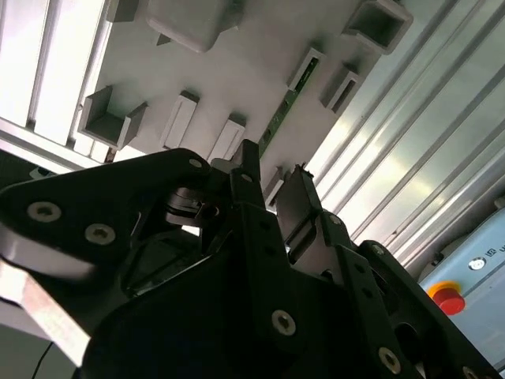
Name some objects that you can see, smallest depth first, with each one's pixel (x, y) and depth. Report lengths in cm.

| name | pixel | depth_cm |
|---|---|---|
| gray plastic holder | [379, 25] | 24.0 |
| gray plastic holder | [344, 85] | 24.9 |
| gray plastic holder | [96, 123] | 27.0 |
| red emergency stop button | [448, 299] | 32.9 |

